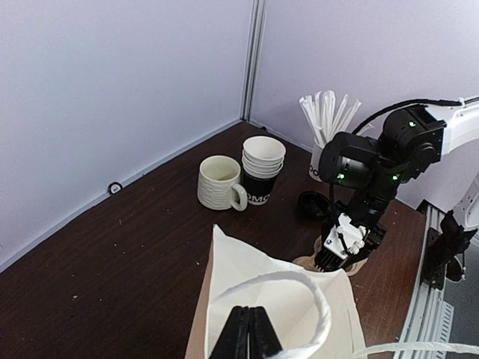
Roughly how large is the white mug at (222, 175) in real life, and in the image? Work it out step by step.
Actual size: about 12.3 cm
Opposite edges: (221, 210), (223, 156)
Size in pixels = sqrt((223 - 221)^2 + (210 - 156)^2) = 54 px
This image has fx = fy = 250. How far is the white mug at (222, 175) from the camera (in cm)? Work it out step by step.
Depth = focal length * actual size / size in pixels = 250 * 12.3 / 54 = 56.9 cm
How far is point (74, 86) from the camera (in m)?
0.390
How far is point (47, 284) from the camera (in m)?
0.363
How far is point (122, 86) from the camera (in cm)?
48.6
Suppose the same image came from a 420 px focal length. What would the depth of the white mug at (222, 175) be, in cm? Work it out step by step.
Depth = focal length * actual size / size in pixels = 420 * 12.3 / 54 = 95.7 cm
